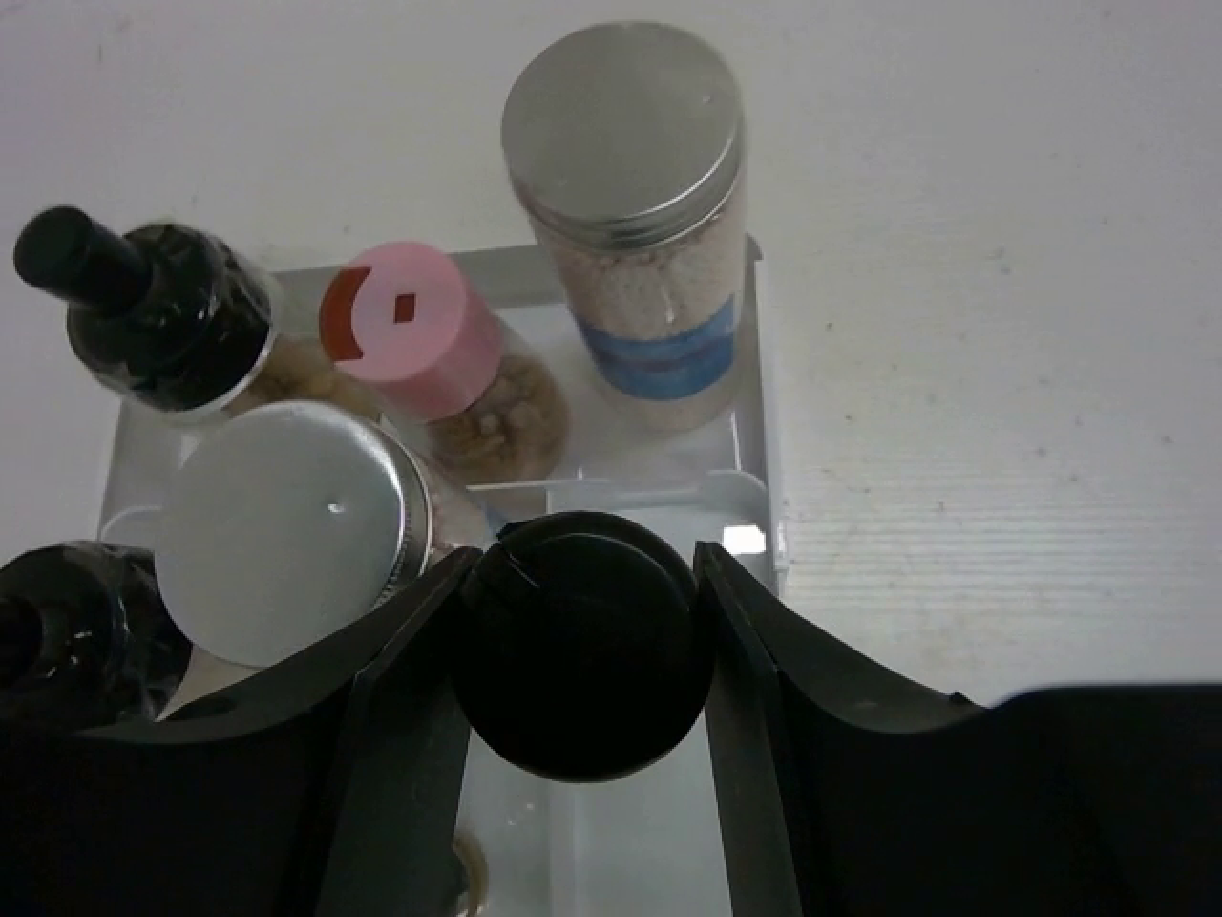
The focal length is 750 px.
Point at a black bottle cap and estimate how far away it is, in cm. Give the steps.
Location: (65, 256)
Edge pixels: (65, 298), (101, 226)
Span in pixels = √((101 − 65)² + (298 − 226)²) = 80 px
Physical span ≈ 2.2 cm
Depth = focal length × physical span ÷ span in pixels = 750 × 2.2 ÷ 80 = 20.6 cm
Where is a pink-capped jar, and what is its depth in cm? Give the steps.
Location: (409, 329)
Edge pixels: (401, 416), (499, 317)
Span in pixels = √((499 − 401)² + (416 − 317)²) = 139 px
Physical span ≈ 4.4 cm
Depth = focal length × physical span ÷ span in pixels = 750 × 4.4 ÷ 139 = 23.7 cm
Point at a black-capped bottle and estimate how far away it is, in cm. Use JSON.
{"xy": [96, 654], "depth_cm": 19.5}
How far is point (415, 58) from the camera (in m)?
0.39
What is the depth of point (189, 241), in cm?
23.6
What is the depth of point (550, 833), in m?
0.27
